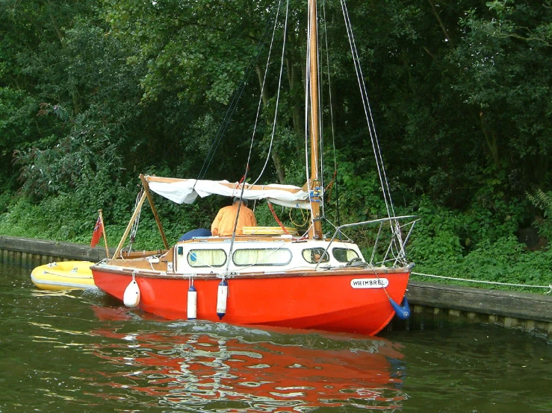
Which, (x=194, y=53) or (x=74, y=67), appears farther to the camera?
(x=74, y=67)

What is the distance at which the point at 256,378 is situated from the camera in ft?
32.3

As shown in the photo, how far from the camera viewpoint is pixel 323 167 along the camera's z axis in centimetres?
1862

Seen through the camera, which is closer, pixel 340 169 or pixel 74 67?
pixel 340 169

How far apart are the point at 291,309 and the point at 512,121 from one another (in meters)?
8.31

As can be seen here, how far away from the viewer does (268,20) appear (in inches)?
723

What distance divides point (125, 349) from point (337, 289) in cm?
355

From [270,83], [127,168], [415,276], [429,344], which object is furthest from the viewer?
[127,168]

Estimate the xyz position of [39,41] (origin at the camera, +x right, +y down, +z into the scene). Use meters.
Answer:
(-10.28, -7.18, 31.17)

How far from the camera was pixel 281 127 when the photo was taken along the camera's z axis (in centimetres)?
2019

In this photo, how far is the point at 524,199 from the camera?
17.9m

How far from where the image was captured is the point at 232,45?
1883 centimetres

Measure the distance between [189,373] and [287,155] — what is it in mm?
11414

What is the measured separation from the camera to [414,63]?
66.1 ft

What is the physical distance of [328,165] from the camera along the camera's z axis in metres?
19.0

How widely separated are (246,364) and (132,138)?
17518mm

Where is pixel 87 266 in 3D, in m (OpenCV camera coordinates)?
(-4.84, 1.55, 18.48)

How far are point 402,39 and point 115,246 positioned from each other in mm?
10158

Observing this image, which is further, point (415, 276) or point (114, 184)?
point (114, 184)

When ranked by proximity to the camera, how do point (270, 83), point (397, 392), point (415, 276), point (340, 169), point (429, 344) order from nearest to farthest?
point (397, 392) → point (429, 344) → point (415, 276) → point (340, 169) → point (270, 83)

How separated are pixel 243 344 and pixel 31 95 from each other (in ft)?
72.7

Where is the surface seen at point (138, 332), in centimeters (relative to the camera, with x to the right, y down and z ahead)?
(-244, 223, 1275)

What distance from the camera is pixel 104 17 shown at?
66.0ft
